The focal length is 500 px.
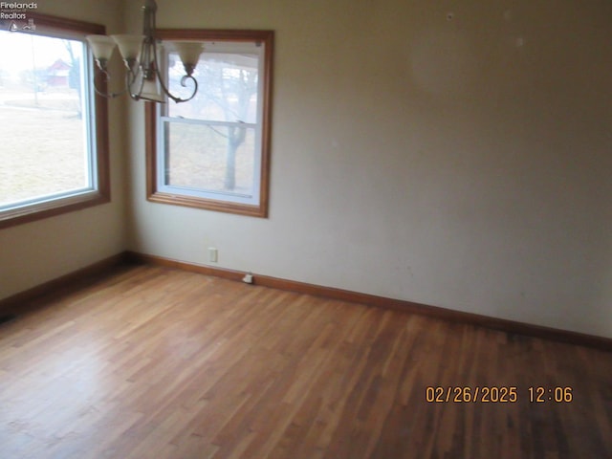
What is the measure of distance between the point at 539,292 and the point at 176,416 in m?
2.53

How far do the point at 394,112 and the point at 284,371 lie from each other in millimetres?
1929

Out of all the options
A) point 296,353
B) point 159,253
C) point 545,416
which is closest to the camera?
point 545,416

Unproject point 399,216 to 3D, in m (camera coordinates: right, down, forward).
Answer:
(0.69, -0.10, 3.71)

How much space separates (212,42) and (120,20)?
86cm

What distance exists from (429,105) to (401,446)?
222 cm

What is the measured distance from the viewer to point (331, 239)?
12.9 feet

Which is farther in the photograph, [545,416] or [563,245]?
[563,245]

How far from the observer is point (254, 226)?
13.6 feet

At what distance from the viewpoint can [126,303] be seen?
3719mm

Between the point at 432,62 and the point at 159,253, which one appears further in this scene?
the point at 159,253

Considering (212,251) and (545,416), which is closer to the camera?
(545,416)

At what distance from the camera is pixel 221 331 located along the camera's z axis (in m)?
3.37

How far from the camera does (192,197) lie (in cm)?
431

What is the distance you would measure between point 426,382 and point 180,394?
1.38m

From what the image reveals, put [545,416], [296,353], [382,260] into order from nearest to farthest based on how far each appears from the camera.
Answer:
[545,416] → [296,353] → [382,260]

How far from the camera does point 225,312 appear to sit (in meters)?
3.67

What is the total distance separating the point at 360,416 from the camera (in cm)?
255

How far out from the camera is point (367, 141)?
12.0 ft

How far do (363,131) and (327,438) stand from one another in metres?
2.16

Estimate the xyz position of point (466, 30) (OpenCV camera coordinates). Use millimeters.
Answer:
(1047, -1303, 3283)

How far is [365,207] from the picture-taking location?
379cm

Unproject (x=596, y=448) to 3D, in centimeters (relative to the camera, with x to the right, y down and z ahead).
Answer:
(140, 106, 242)
